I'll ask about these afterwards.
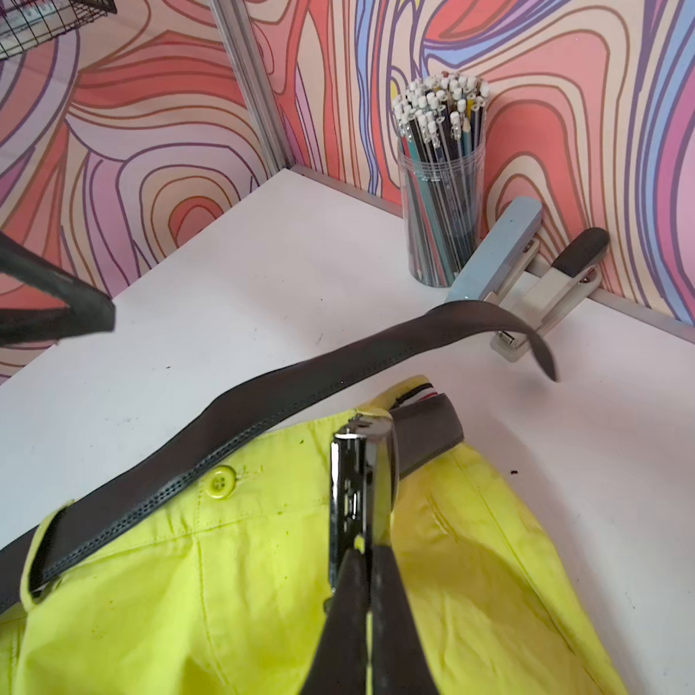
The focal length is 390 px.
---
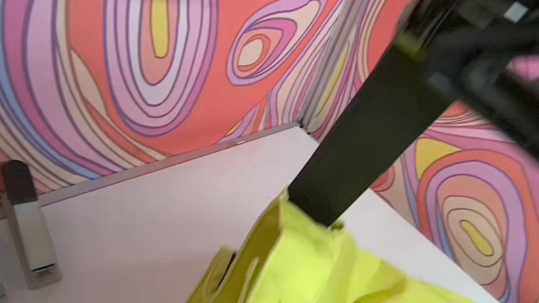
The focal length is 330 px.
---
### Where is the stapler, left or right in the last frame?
left

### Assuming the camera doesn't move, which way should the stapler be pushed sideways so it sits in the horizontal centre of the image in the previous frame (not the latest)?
left

